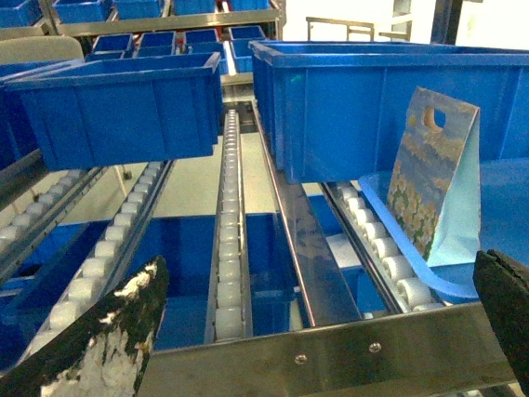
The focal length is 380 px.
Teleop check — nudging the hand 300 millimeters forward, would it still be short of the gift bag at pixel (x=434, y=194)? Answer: no
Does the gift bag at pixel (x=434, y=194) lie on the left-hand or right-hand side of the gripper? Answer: Confirmed: right.
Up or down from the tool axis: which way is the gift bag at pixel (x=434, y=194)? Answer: It's down.
